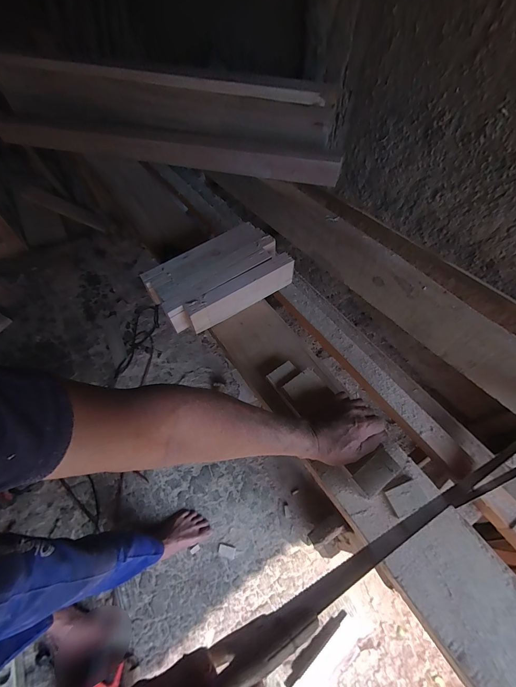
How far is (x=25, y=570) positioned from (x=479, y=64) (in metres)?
1.285

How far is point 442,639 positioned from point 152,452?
43.6cm

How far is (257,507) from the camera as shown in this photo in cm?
103.9

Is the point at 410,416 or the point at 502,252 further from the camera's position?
the point at 502,252

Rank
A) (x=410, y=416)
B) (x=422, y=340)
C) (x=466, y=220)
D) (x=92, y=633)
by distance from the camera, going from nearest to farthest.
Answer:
(x=410, y=416) < (x=422, y=340) < (x=466, y=220) < (x=92, y=633)

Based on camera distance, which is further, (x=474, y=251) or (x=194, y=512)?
(x=194, y=512)

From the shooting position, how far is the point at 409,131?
2.551ft

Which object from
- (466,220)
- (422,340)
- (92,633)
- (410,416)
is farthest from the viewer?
(92,633)

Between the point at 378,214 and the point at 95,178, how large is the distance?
1.065m

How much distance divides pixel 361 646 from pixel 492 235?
121.4 cm

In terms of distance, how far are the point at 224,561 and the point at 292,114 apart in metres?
1.383

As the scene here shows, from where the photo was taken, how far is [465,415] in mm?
1129

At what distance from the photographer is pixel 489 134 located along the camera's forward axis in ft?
2.138

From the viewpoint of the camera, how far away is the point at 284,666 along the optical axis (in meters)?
0.842

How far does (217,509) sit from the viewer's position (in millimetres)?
1041

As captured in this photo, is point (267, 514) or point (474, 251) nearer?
point (474, 251)

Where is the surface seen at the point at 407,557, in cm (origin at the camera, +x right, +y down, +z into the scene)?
(20.8, 29.9, 40.5)

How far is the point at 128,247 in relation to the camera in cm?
161.3

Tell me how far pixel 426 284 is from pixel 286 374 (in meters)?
0.394

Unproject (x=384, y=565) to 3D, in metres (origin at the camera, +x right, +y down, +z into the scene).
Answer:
(0.178, 0.312, 0.408)

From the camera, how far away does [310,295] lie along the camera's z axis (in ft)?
2.548

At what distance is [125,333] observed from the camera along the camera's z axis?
139.6 centimetres

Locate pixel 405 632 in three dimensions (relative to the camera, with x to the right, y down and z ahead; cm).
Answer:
(44.1, 86.4, 86.9)
